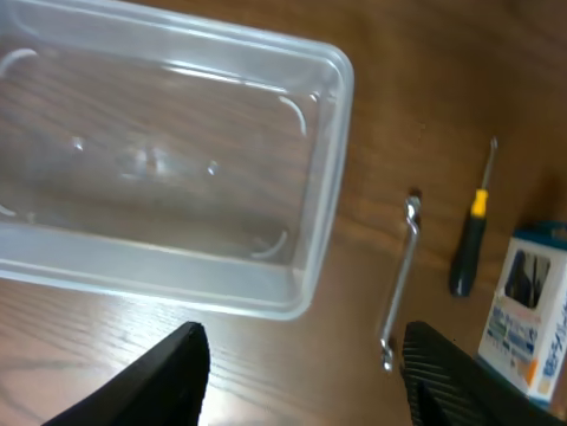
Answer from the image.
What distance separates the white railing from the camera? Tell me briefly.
There isn't a white railing in this view.
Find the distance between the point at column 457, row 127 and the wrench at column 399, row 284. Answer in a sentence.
The real-world distance between the point at column 457, row 127 and the wrench at column 399, row 284 is approximately 6.2 inches.
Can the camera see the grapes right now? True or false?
false
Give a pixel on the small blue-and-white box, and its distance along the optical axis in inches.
column 539, row 308, 11.7 inches
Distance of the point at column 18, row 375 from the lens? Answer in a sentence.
The camera is separated from the point at column 18, row 375 by 14.4 inches.
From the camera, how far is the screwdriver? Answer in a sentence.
The distance from the camera to the screwdriver comes out to 13.5 inches.
